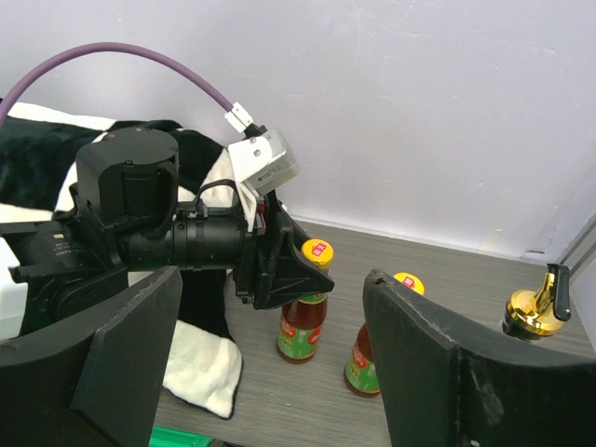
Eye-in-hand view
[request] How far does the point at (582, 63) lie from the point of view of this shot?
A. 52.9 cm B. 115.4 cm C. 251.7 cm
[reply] A
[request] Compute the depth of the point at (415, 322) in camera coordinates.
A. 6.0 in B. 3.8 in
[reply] B
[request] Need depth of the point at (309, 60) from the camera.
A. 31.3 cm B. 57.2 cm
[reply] B
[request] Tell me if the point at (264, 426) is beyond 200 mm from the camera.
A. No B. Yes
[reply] B
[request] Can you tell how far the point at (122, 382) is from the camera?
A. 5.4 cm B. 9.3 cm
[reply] B
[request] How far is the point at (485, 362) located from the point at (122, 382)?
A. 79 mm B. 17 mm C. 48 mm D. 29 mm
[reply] A
